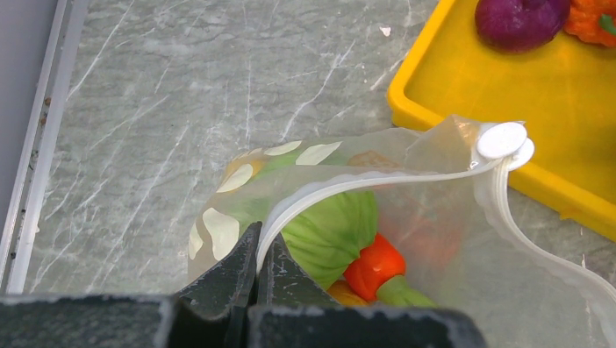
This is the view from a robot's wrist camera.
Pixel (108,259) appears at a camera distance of 33.3 cm.
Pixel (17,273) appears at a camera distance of 33.3 cm.
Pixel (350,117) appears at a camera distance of 37.7 cm.
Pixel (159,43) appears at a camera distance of 39.1 cm.
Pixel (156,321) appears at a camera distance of 3.2 cm.
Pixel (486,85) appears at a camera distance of 38.8 cm.
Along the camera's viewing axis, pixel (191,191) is 35.2 cm out.
